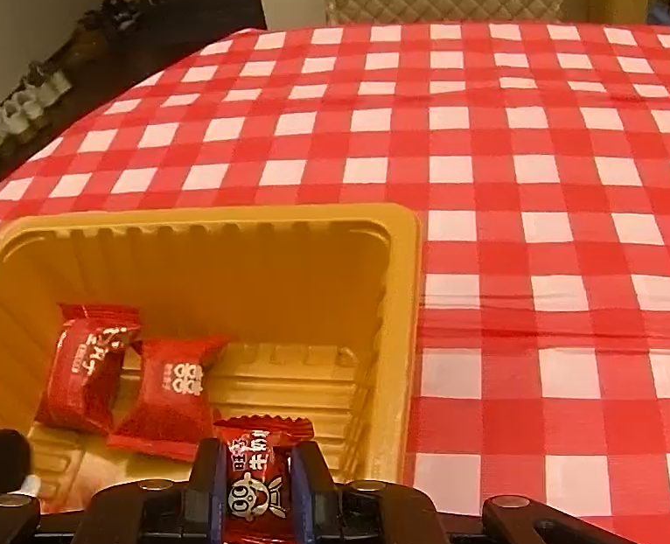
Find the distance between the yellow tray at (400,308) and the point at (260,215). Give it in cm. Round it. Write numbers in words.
eight centimetres

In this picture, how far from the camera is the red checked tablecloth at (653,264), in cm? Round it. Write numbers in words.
thirty-three centimetres

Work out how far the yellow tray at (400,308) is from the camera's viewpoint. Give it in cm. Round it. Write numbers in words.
twenty-four centimetres

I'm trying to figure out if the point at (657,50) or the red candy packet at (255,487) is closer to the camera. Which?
the red candy packet at (255,487)

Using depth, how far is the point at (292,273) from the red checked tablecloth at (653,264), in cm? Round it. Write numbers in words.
twenty centimetres

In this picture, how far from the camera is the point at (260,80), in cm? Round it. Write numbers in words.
fifty-four centimetres

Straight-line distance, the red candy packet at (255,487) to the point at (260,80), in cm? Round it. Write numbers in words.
forty-seven centimetres

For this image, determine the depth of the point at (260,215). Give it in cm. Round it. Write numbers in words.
twenty-nine centimetres

